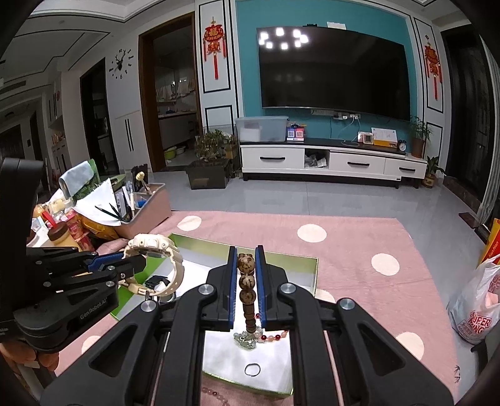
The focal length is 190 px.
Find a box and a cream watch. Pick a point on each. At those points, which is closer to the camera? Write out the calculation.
Box: pixel (268, 129), depth ≈ 168.5 cm
Cream watch: pixel (143, 244), depth ≈ 15.1 cm
Depths: 15.1 < 168.5
Answer: cream watch
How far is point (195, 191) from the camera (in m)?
1.847
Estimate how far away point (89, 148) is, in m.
2.747
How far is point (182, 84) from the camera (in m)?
3.408
